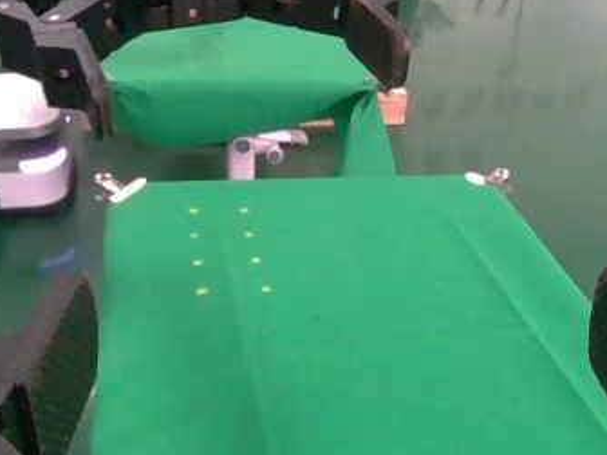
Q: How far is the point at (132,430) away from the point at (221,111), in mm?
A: 782 millimeters
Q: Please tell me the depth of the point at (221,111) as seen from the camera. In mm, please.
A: 1385 millimeters
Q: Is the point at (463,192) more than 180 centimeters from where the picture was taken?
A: no
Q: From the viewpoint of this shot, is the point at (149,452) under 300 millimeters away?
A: no
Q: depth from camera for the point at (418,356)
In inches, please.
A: 31.7 inches
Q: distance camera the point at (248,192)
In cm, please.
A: 108.7 centimeters
